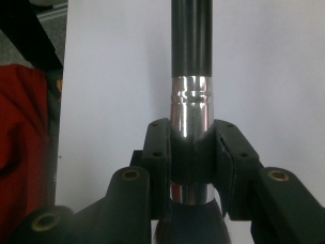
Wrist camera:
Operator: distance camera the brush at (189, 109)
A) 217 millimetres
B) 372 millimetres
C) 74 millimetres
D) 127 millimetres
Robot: C
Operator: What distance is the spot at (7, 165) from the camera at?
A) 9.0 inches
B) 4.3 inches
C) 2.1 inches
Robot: A
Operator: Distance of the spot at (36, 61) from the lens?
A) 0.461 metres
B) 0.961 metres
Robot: A
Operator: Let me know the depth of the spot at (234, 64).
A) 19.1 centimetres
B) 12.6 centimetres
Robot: A
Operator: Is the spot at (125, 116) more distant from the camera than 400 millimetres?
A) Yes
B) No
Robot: B
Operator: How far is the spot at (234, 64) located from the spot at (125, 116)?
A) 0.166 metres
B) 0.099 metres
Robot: B
